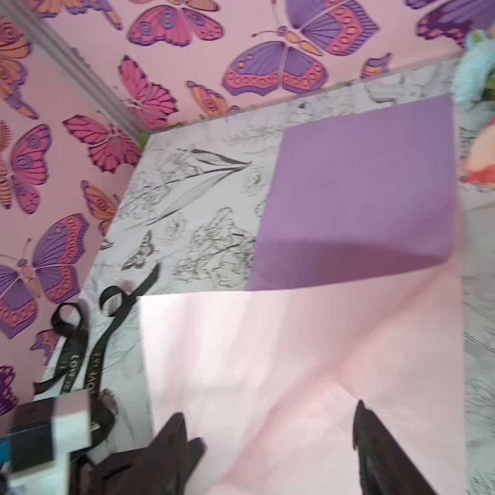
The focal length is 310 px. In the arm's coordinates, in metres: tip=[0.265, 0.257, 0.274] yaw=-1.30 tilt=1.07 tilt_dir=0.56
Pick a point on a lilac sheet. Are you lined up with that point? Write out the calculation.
Lilac sheet: at (359, 212)
Going straight down, the gripper lands at: (396, 441)
Gap right in the image ≈ 0.005 m (measured parallel to the ground, though from here the point appears left of the landing spot)
Gap up in the image ≈ 0.251 m
Image right, in the arm's axes = (cos(yaw), sin(yaw)) = (cos(-1.30), sin(-1.30)) = (0.267, -0.964)
Image up, in the arm's axes = (-sin(yaw), cos(yaw)) = (0.964, 0.267)
Move = gap right * image right + gap up * image up = 0.005 * (0.267, -0.964) + 0.251 * (0.964, 0.267) = (0.243, 0.062) m
Goal = tip + move = (0.265, 0.257) + (0.243, 0.062) = (0.508, 0.319) m
Length of the move = sqrt(0.243^2 + 0.062^2) = 0.251 m
Lined up (within 0.02 m)? 0.251 >= 0.02, so no
